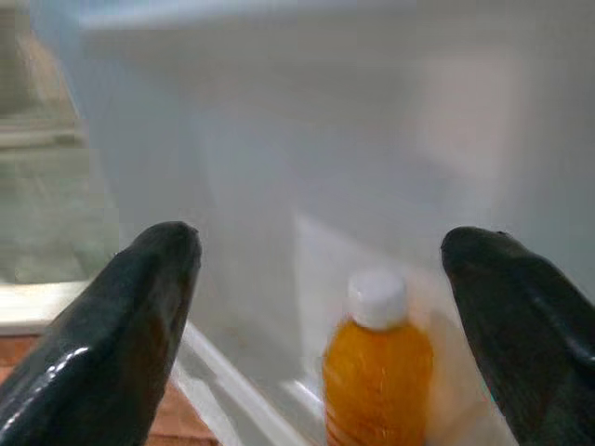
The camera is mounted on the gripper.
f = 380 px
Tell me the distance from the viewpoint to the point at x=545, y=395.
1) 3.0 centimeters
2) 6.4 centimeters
2

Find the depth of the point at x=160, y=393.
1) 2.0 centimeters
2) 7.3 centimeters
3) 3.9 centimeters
2

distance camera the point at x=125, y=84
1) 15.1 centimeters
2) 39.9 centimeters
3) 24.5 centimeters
3

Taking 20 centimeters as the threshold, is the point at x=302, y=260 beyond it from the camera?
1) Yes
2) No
1

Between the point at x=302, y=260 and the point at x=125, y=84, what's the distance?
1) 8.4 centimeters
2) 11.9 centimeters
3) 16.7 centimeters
3

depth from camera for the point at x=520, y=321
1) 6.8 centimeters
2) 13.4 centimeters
1

